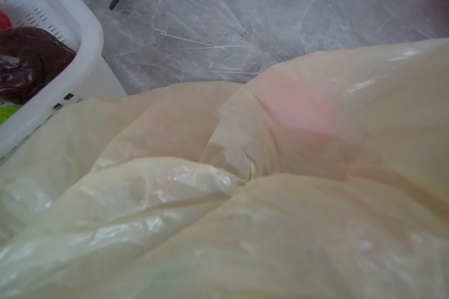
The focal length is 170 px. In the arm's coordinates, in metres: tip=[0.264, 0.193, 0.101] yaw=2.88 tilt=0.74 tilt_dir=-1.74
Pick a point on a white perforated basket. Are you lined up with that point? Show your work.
White perforated basket: pixel (39, 6)
Spot straight below the gripper: (243, 222)
Gap right in the image ≈ -0.321 m
Gap up in the image ≈ 0.290 m
Image right, in the arm's axes = (cos(yaw), sin(yaw)) = (cos(2.88), sin(2.88)) = (-0.966, 0.259)
Image up, in the arm's axes = (-sin(yaw), cos(yaw)) = (-0.259, -0.966)
Move = gap right × image right + gap up × image up = -0.321 × (-0.966, 0.259) + 0.290 × (-0.259, -0.966) = (0.235, -0.363) m
New position = tip + move = (0.264, 0.193) + (0.235, -0.363) = (0.499, -0.170) m
Length of the move = √(0.235² + (-0.363)²) = 0.432 m
Lined up (within 0.02 m)? 0.432 ≥ 0.02, so no
